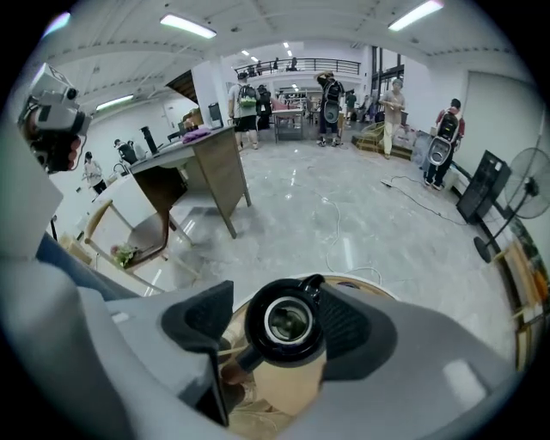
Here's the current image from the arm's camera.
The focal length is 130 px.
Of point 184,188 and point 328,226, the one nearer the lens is point 328,226.
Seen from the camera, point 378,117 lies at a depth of 2.92 metres.
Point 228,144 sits 0.83 metres from the camera.
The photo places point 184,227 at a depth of 1.22 metres.
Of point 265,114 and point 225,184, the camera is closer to point 225,184.
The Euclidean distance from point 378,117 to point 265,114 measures 3.77 metres.
